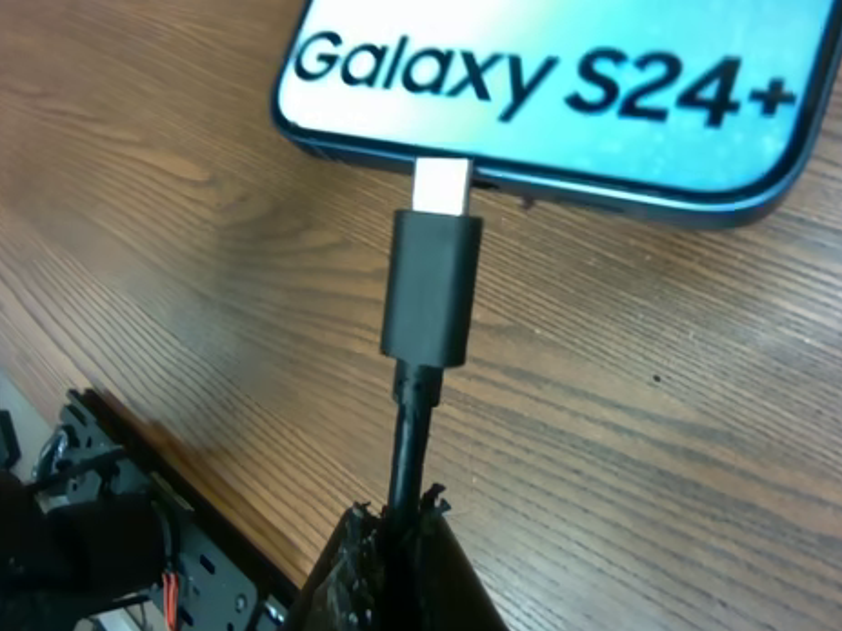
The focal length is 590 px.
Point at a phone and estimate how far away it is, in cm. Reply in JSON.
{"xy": [626, 106], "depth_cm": 7.0}
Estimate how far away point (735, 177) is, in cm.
6.4
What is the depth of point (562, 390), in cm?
28.1
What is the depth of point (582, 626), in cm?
27.0
